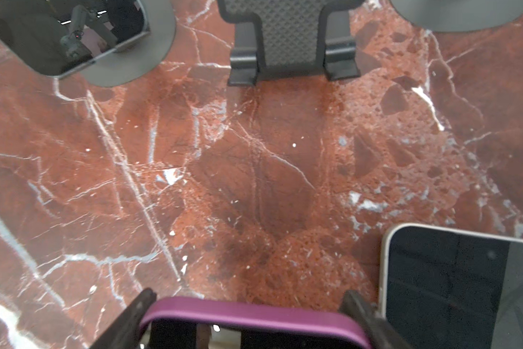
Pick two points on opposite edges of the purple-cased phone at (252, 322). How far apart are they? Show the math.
True span ≈ 6.2 cm
Edge pixels: (147, 310), (367, 336)
Span in the image = √((367 − 147)² + (336 − 310)²) = 222 px
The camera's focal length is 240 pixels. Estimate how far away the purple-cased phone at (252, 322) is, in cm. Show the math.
Depth = focal length × true span / span in the image = 240 × 6.2 / 222 = 6.7 cm
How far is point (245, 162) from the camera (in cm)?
14.7
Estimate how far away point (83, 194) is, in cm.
16.2
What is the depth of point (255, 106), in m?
0.154
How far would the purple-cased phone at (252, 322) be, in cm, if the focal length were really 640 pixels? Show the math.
Depth = focal length × true span / span in the image = 640 × 6.2 / 222 = 17.9 cm
